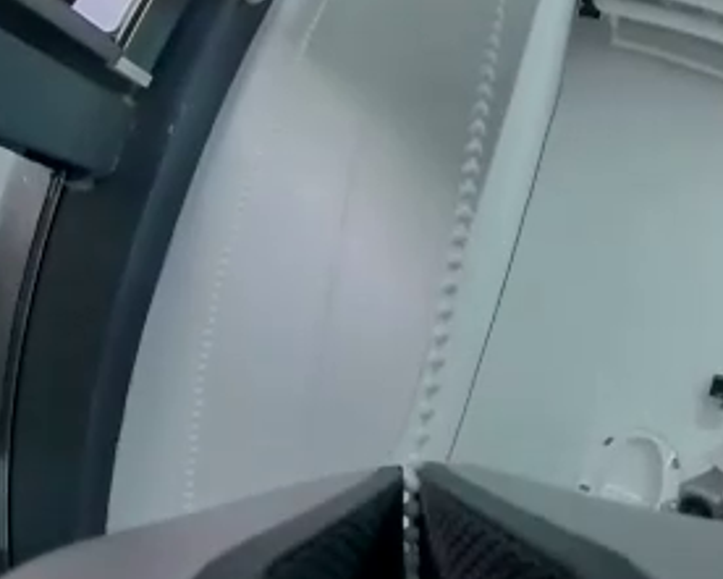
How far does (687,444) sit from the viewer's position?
1279 millimetres

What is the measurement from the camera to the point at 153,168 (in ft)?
0.916

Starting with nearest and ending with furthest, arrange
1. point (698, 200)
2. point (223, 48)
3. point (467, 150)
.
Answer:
1. point (467, 150)
2. point (223, 48)
3. point (698, 200)

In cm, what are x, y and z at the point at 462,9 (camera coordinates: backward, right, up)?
(-24.0, 6.8, 20.2)

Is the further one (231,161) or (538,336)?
(538,336)

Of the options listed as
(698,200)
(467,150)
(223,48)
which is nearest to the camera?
(467,150)

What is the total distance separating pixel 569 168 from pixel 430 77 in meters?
1.634

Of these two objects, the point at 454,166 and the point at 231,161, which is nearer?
the point at 454,166

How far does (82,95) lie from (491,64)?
11.60 inches

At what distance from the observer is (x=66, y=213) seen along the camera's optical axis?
314 mm

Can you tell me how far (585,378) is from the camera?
4.747ft

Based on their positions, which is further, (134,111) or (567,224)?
(567,224)

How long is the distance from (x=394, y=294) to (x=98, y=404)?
0.836 feet

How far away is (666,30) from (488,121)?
2162 mm

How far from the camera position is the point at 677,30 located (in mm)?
1255

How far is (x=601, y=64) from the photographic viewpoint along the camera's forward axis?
5.108 ft

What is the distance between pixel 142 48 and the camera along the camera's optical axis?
0.259 metres

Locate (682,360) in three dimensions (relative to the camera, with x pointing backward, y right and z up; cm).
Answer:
(-133.1, 133.1, -31.3)

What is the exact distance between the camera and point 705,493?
11.3 cm

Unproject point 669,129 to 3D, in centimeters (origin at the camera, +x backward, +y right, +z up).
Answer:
(-142.9, 141.6, 74.6)

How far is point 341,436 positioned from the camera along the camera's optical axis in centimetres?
24.2

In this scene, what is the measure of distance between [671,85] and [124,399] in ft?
7.562

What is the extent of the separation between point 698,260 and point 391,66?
1796 millimetres
